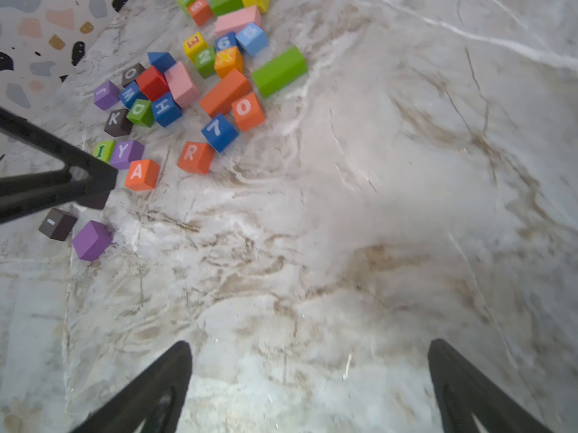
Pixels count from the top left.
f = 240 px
How far do you have to raise or lower the gripper, in its own frame, to point straight at the block at (143, 172)?
0.6 cm up.
depth of the block at (143, 172)
Approximately 27.4 cm.
Tell me how much farther the gripper must advance to line up with the plain purple cube at (93, 239).
Approximately 15.8 cm.
Relative to my gripper, is the plain purple cube at (93, 239) on the left or the right?
Left.
Can you see if the block at (143, 172) is left of the fingertips?
Yes.
